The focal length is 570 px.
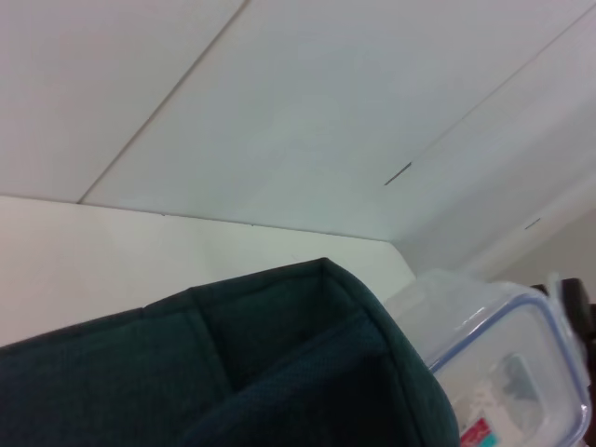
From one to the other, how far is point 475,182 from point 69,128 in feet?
2.07

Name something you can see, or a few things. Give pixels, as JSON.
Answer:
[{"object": "lunch box", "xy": [507, 368]}]

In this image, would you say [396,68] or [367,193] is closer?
[396,68]

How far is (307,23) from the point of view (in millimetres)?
395

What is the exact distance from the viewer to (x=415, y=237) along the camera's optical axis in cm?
94.4

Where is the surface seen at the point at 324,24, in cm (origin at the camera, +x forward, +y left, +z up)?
(40.3, -2.3, 14.3)

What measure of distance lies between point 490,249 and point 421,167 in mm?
644

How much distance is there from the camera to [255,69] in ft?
1.34

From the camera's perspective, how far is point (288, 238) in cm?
66.5

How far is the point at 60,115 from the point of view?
362mm

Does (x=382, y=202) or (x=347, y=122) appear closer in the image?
(x=347, y=122)

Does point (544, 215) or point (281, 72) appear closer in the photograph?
point (281, 72)

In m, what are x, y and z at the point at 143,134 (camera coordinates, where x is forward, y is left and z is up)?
(0.412, 0.107, 0.066)

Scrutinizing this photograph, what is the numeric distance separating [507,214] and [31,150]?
36.15 inches

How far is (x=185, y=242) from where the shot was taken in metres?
0.52

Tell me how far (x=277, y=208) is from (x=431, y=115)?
0.19m

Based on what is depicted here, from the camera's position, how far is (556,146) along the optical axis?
877 mm

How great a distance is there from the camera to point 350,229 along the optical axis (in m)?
0.78
